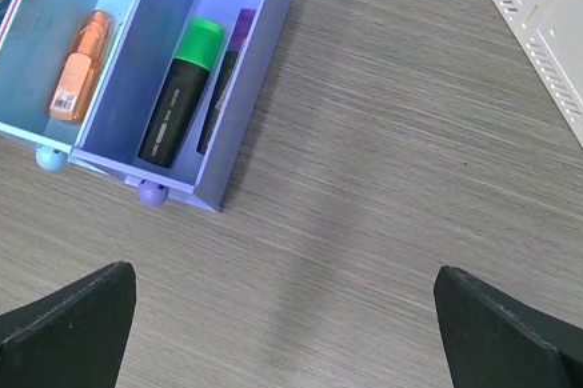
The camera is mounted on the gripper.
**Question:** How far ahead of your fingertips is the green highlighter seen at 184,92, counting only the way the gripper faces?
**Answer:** 207 mm

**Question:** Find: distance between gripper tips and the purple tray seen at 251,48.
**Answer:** 200 mm

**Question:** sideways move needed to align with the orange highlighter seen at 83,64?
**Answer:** left by 140 mm

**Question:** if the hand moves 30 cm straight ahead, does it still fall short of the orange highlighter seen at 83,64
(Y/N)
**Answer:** N

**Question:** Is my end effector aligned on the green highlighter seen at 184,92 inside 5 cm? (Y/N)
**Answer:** N

